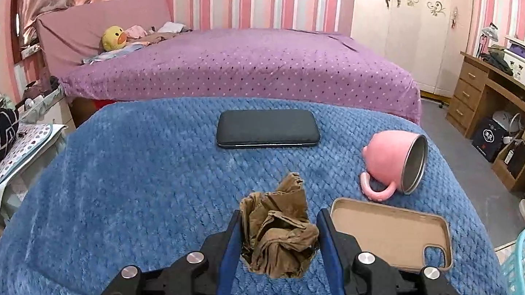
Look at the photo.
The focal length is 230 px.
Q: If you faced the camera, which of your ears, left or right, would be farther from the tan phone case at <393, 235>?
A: Right
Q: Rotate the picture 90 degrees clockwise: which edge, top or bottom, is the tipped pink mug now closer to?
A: Bottom
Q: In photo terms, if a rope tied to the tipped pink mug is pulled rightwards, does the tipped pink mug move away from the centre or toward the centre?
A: Away from the centre
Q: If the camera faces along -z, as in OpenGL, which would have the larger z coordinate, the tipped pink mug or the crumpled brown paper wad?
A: The crumpled brown paper wad
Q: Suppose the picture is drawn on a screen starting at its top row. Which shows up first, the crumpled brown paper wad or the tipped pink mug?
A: The tipped pink mug
